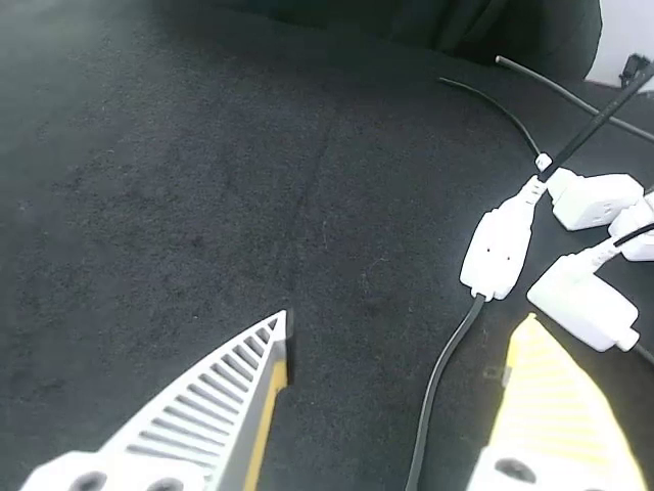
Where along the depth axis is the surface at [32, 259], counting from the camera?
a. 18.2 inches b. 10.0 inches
b
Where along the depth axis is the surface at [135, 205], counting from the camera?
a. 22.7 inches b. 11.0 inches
b
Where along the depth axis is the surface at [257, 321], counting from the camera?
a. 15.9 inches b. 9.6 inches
b
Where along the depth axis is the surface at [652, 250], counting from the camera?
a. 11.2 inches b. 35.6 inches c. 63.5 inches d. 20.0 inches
a
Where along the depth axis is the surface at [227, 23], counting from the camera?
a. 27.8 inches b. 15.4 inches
b
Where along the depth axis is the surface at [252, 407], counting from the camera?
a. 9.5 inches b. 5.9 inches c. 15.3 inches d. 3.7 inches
d
